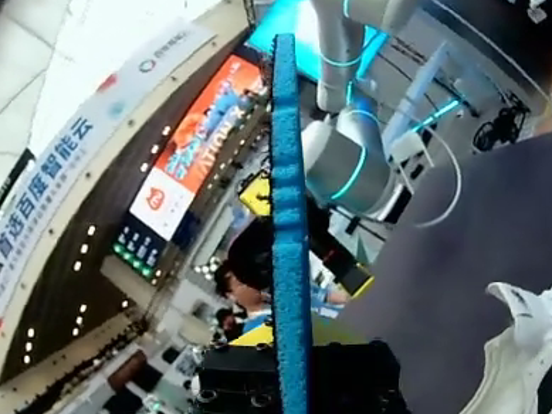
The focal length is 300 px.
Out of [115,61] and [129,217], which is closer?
[115,61]

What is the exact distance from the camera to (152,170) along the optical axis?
660.9 centimetres

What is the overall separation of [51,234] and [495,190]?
678.9cm

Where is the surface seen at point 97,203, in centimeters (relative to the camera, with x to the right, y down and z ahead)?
(-388.1, -5.1, 567.7)

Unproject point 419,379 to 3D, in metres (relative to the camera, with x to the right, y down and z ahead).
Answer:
(0.250, 0.316, 0.432)

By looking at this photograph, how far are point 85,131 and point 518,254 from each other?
655.5cm

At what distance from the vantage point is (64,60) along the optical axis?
385.3cm

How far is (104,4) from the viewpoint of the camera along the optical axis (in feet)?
11.898

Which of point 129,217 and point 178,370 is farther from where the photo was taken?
point 129,217

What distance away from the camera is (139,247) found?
683.7cm

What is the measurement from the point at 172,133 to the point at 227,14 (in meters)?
2.971

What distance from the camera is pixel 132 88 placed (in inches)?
203.66

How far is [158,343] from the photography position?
684.1cm

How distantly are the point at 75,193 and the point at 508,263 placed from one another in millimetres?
6487

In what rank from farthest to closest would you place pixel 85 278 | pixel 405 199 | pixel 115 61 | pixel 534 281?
pixel 85 278, pixel 115 61, pixel 405 199, pixel 534 281

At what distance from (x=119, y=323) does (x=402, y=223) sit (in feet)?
26.873

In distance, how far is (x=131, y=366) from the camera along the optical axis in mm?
6064

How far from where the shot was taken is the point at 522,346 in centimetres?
15.9

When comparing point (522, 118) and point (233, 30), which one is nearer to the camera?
point (522, 118)

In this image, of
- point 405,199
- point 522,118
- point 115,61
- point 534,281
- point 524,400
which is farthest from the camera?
point 115,61

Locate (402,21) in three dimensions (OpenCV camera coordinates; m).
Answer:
(0.193, -0.292, 0.376)

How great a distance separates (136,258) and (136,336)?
2.149m

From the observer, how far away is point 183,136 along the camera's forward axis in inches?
258.24
